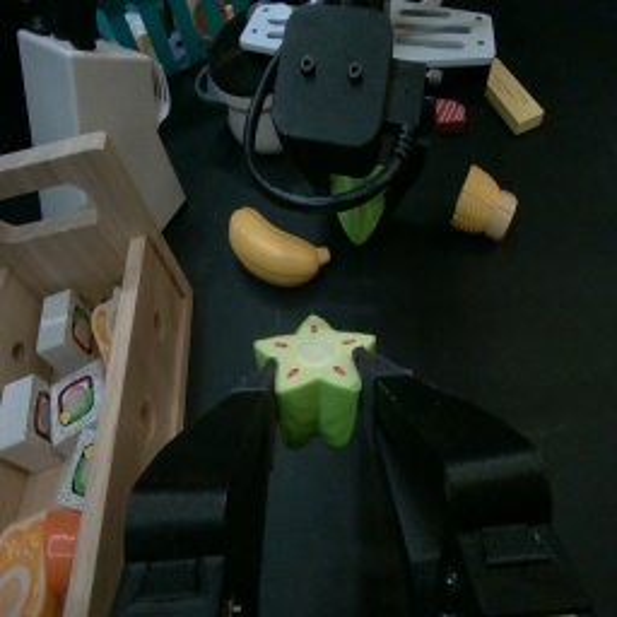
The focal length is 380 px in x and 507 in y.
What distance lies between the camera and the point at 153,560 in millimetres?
69

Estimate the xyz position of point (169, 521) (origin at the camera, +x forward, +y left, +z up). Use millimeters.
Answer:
(69, 26, -29)

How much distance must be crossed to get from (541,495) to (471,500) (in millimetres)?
14

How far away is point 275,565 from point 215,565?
0.167 meters

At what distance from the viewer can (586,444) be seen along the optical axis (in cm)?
21.6

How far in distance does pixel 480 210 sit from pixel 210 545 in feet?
0.850

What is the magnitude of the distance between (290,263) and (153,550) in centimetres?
21.9

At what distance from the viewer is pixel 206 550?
2.73 inches

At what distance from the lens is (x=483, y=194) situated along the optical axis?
26.7 cm

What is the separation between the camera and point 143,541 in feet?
0.226

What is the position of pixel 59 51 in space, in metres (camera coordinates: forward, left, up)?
(0.259, 0.174, 0.135)

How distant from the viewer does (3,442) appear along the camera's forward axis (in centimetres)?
23.1

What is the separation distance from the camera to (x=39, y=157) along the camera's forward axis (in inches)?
8.54

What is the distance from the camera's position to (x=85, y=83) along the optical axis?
0.866 ft

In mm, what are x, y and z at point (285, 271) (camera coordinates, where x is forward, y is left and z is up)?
(280, 18, 22)

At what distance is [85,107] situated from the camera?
268mm
